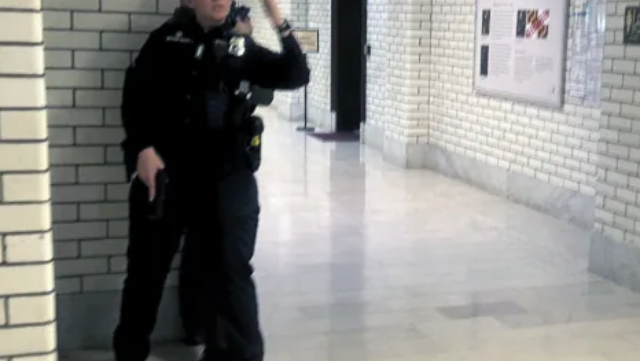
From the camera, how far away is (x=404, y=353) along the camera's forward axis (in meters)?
4.60

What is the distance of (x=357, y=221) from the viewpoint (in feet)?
24.9

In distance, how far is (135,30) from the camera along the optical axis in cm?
449

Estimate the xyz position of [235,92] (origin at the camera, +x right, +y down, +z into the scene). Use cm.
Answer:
(-32, -34, 395)

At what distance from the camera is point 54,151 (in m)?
4.48

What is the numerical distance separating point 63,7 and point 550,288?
121 inches

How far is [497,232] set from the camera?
7.29m

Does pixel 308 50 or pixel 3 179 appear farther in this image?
pixel 308 50

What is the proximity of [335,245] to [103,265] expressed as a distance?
2409 millimetres

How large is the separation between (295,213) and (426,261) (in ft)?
5.86

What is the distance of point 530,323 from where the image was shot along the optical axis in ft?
16.5

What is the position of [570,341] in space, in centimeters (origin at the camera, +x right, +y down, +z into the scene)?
(123, 79, 474)

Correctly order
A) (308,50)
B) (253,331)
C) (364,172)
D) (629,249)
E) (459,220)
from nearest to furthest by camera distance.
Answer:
(253,331)
(629,249)
(459,220)
(364,172)
(308,50)

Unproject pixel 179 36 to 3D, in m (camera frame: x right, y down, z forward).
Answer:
(-0.54, -0.56, 3.94)

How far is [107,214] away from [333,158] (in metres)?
6.42

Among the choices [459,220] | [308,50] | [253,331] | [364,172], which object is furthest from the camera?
[308,50]

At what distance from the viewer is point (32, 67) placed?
2641mm

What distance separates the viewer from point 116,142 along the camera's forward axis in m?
4.56

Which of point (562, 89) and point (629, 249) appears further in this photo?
point (562, 89)

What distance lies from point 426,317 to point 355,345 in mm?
574

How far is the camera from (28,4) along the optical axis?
103 inches

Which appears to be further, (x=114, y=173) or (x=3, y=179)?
(x=114, y=173)

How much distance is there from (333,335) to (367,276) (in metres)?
1.14
